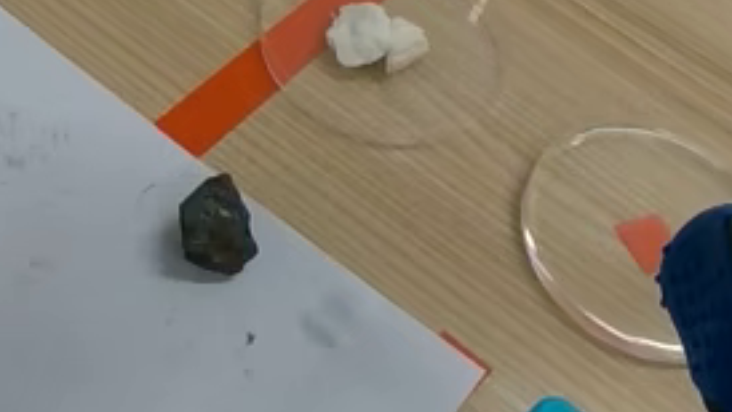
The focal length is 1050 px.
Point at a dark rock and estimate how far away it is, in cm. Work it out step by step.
Position in the image: (217, 244)
Edges: (205, 184), (226, 275)
Apparent span = sqrt((226 - 205)**2 + (275 - 184)**2) = 93 px
Real span ~ 2.8 cm
Distance from the camera = focal length * real span / apparent span = 1050 * 2.8 / 93 = 31.6 cm
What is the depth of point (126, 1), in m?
0.37
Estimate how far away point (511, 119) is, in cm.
37.5
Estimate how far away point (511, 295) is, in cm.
33.4
